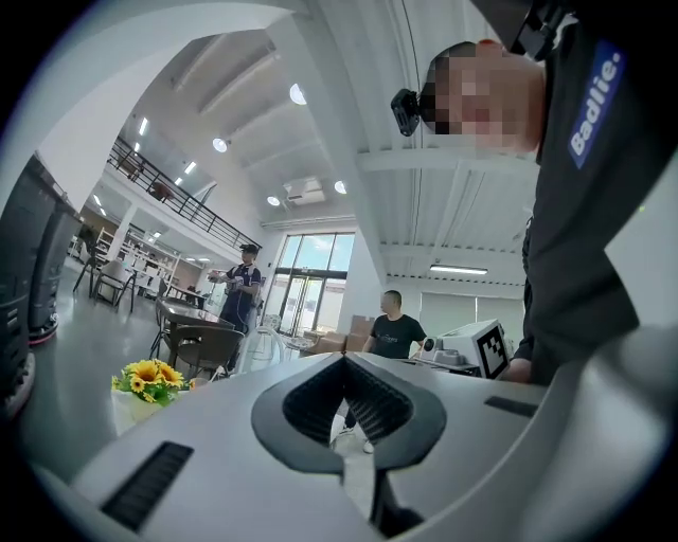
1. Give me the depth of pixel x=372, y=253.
~3.10m.
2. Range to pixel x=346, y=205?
~5.66m.
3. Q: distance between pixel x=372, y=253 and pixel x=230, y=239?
~5.76m.
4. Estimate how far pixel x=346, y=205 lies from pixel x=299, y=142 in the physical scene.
~2.70m.
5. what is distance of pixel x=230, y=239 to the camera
~5.68m.
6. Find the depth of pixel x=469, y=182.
~1.38m.
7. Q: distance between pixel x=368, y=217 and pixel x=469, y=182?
~1.34m.
